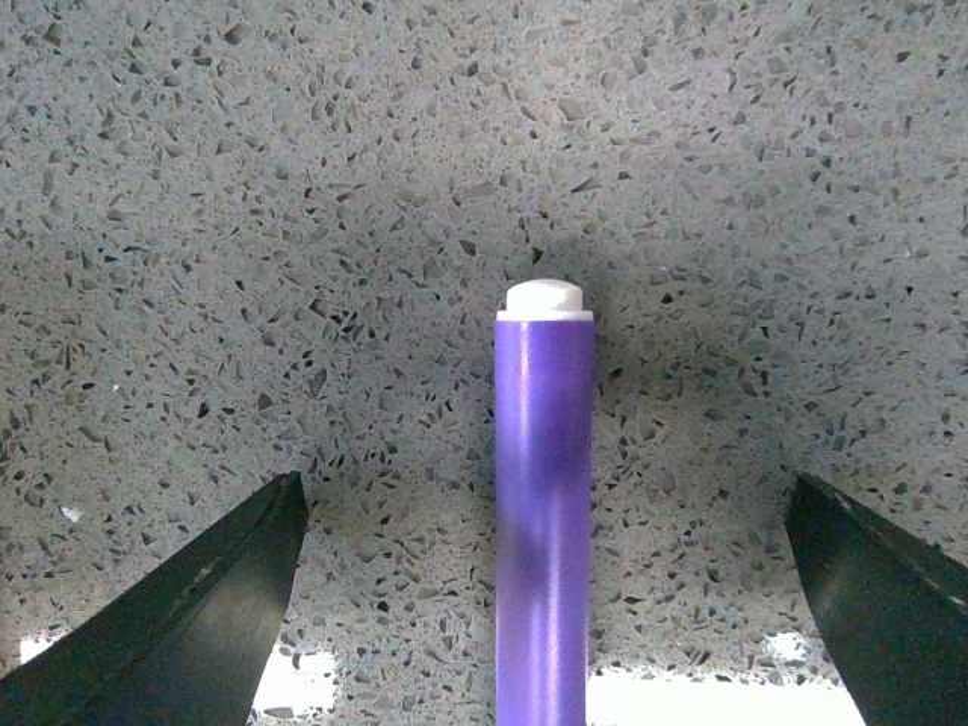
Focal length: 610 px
The purple pen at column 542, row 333 is located 3.0 centimeters from the end effector's fingertips.
